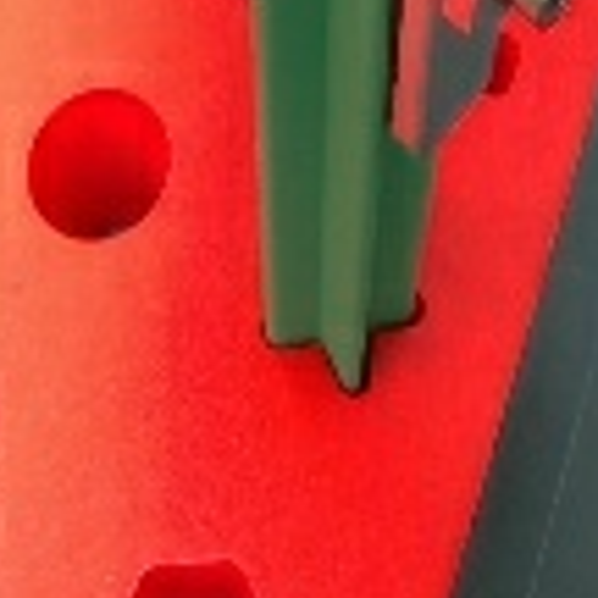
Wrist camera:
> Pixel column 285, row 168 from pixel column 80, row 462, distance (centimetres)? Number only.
7.3
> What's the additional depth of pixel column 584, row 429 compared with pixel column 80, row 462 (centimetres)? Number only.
6.2
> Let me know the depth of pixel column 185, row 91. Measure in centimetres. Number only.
23.1
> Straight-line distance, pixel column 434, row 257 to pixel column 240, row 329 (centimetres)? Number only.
4.9
